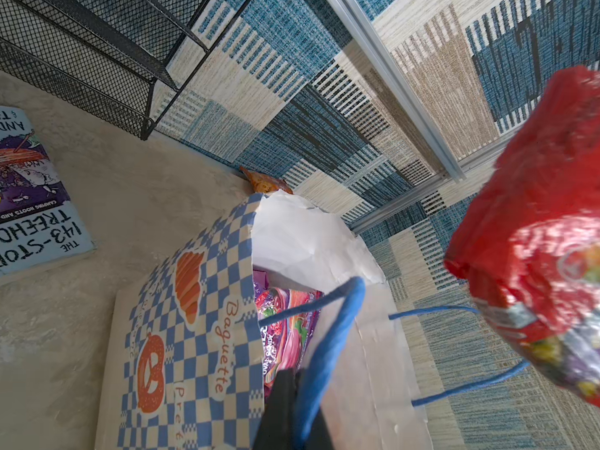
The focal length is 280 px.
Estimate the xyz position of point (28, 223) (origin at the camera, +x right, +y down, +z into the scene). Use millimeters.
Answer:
(-303, -2, 304)

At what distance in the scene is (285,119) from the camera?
62.4 centimetres

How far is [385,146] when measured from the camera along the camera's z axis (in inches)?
29.99

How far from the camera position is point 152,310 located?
264mm

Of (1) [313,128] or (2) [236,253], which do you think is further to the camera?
(1) [313,128]

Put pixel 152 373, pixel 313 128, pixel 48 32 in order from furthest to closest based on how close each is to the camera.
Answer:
1. pixel 313 128
2. pixel 48 32
3. pixel 152 373

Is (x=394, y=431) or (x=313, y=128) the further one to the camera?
(x=313, y=128)

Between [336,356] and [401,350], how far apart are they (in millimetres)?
282

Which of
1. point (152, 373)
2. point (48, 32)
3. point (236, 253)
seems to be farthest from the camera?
point (48, 32)

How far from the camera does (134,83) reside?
0.438 m

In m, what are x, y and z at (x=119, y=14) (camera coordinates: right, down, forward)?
(-0.255, -0.277, 0.387)

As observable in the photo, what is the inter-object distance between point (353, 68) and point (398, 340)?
46.8cm

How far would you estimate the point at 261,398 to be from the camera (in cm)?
15.1

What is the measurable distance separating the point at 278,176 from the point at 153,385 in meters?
0.598

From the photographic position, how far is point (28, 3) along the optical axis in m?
0.355

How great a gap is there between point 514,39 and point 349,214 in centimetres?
59.6

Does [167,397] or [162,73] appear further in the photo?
[162,73]

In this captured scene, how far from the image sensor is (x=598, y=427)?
59.4 cm

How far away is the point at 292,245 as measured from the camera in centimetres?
29.8

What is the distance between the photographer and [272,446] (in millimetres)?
62

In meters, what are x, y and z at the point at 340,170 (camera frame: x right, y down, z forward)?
(0.114, -0.145, 0.808)

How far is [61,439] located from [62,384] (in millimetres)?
47

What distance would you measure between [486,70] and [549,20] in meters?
0.113
